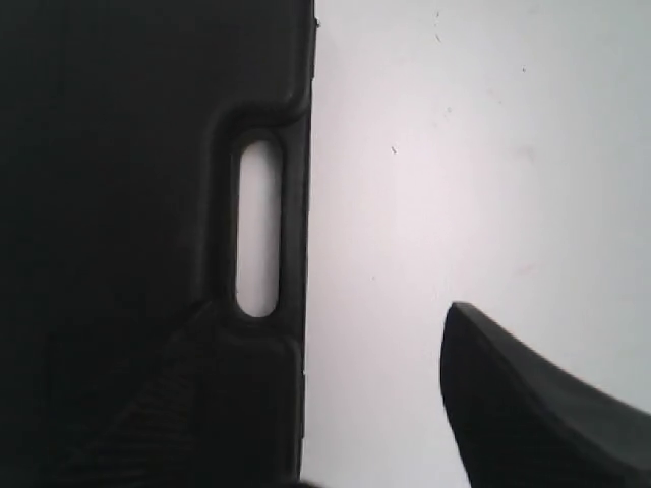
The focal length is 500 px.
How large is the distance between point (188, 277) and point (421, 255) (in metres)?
0.133

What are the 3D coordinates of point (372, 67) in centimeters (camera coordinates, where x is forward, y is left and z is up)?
(29.7, -2.8, 9.2)

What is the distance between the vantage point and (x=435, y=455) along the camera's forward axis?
0.285m

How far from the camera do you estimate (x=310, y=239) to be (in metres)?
0.291

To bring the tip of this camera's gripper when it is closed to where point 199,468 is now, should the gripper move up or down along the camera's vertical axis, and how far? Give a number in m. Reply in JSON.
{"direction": "down", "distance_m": 0.077}

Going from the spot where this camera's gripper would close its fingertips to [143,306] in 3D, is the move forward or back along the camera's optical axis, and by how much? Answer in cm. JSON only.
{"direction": "forward", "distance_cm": 11.4}

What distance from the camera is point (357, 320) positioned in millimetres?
289

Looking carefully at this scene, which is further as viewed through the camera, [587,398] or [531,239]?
[531,239]

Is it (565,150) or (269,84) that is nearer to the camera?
(269,84)

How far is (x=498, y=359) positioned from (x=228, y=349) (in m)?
0.165

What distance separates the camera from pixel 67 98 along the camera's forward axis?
0.238 metres

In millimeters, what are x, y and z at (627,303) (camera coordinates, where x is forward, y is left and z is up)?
(291, -173, -46)

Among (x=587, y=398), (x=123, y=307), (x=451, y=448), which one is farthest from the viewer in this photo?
(x=451, y=448)

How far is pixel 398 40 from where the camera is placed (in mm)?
298

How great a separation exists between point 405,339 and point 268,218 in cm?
10.5

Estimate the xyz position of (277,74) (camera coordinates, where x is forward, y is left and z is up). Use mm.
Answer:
(240, 23, 71)

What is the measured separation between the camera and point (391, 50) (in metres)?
0.297

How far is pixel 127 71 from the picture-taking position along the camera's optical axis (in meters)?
0.239

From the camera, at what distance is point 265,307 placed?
284 mm

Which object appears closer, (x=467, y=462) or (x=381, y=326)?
(x=467, y=462)

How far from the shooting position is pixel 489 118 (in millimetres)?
296

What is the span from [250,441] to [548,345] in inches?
6.88

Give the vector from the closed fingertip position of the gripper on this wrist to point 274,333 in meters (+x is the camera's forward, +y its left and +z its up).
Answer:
(0.120, 0.026, -0.019)

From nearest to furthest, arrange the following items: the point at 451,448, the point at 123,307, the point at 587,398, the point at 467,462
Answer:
the point at 587,398
the point at 467,462
the point at 123,307
the point at 451,448

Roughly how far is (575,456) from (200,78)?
0.727 ft

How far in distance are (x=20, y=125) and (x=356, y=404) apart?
0.224 m

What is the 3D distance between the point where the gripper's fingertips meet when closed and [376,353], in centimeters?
17.5
